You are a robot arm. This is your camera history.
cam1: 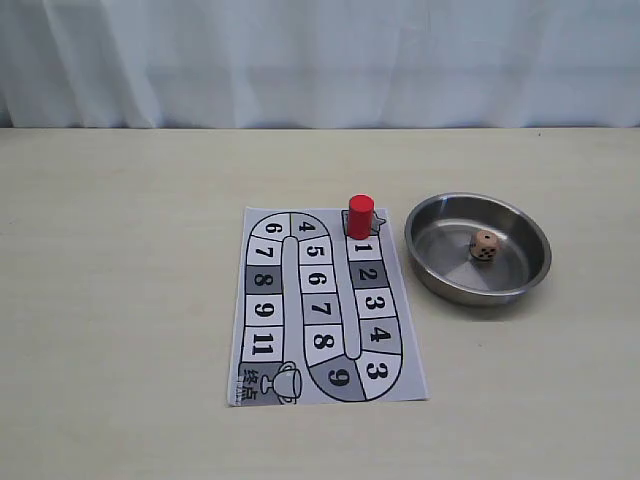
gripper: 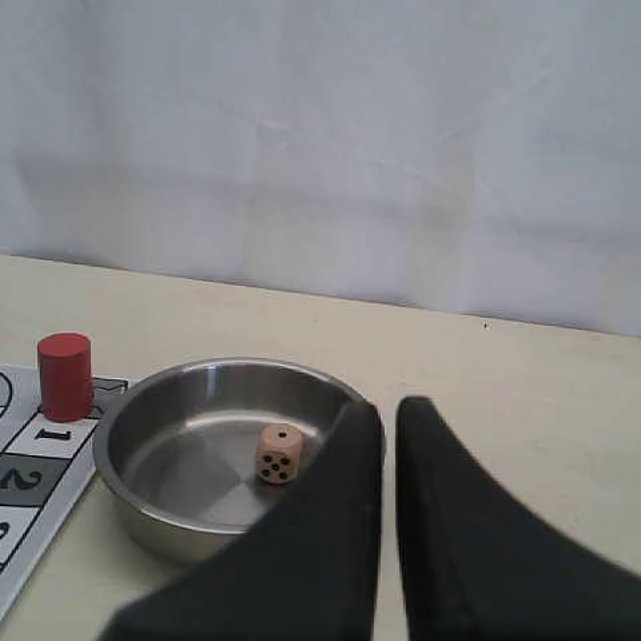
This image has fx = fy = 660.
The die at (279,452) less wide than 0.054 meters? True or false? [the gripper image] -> True
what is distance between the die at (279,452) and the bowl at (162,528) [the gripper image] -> 0.100 meters
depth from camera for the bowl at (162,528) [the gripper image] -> 0.341 meters
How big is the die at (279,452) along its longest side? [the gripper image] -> 0.040 meters
